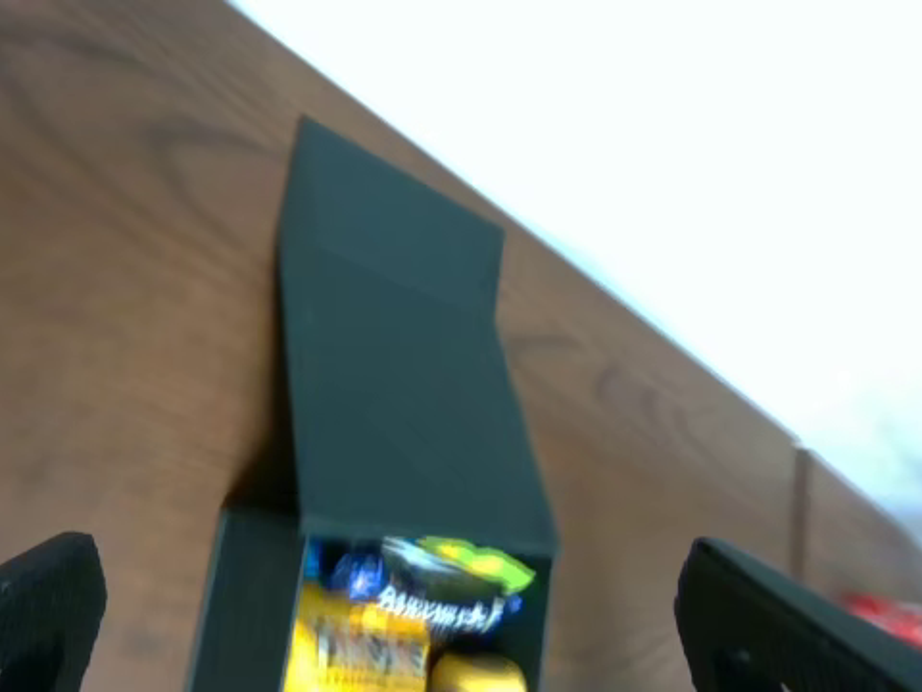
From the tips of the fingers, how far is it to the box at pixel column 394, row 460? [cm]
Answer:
Around 24.4 centimetres
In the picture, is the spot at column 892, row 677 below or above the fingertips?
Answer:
Below
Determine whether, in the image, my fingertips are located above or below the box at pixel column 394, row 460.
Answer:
Below
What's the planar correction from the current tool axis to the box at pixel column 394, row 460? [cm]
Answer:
Right 0.5 centimetres, then down 13.1 centimetres
